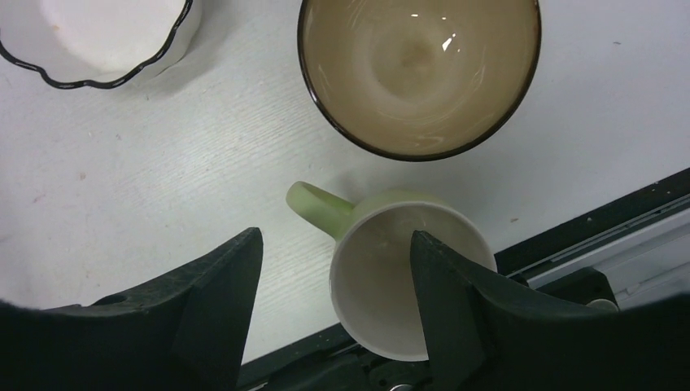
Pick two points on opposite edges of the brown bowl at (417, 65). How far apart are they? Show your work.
Real span ≈ 12.2 cm
Edges: (305, 80), (530, 80)
Span in pixels = 530 - 305 = 225 px
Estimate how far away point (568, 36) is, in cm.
24.5
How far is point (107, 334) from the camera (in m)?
0.05
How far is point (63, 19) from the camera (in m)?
0.25
